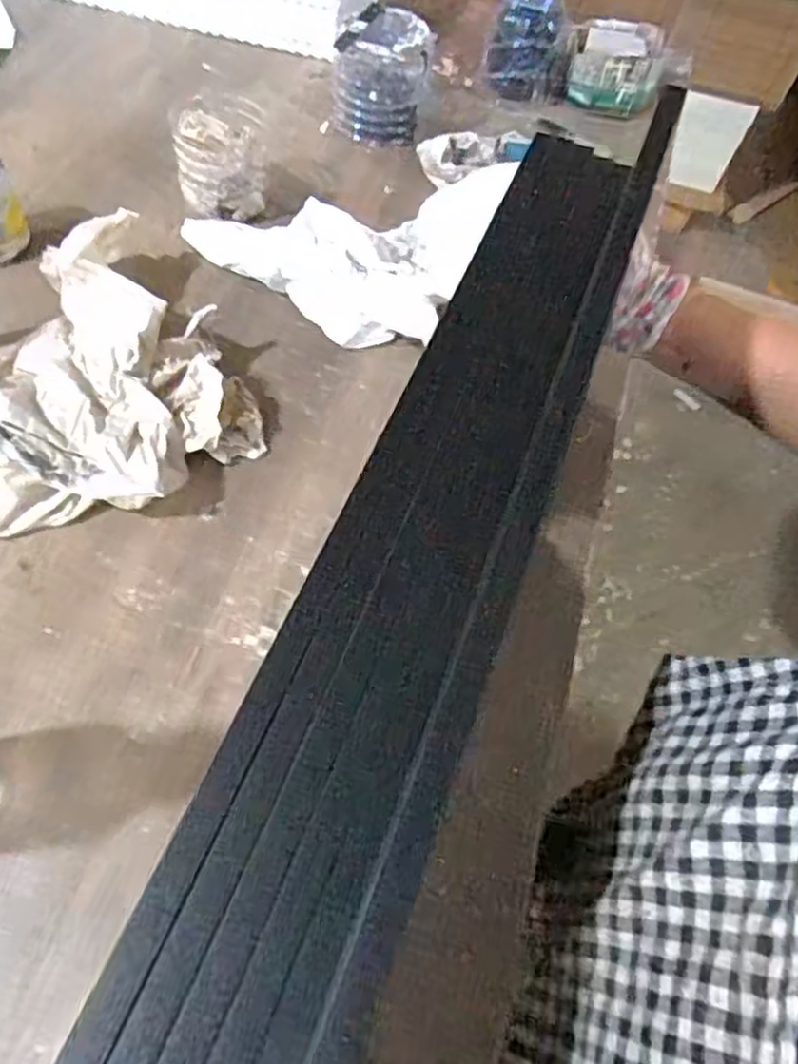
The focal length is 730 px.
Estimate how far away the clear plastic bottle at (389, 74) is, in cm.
77.8
